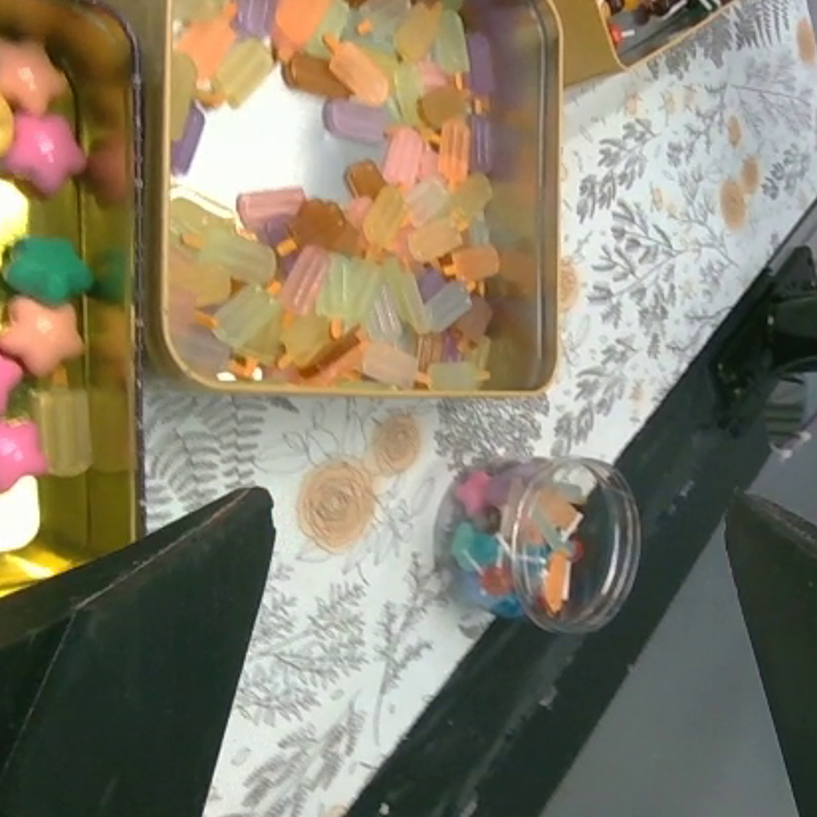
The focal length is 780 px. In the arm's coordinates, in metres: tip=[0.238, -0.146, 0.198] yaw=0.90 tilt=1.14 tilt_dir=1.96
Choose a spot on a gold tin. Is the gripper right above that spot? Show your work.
Gold tin: pixel (20, 536)
Spot straight below the gripper: (131, 478)
Offset right in the image ~ -0.035 m
Offset up in the image ~ -0.017 m
Image right, in the arm's axes = (cos(yaw), sin(yaw)) = (cos(0.90), sin(0.90)) = (0.622, 0.783)
Image up, in the arm's axes = (-sin(yaw), cos(yaw)) = (-0.783, 0.622)
Move = offset right * image right + offset up * image up = -0.035 * (0.622, 0.783) + (-0.017) * (-0.783, 0.622) = (-0.008, -0.038) m
New position = tip + move = (0.238, -0.146) + (-0.008, -0.038) = (0.230, -0.184) m
Length of the move = sqrt((-0.008)**2 + (-0.038)**2) = 0.039 m
Lined up (within 0.02 m)? 0.039 >= 0.02, so no
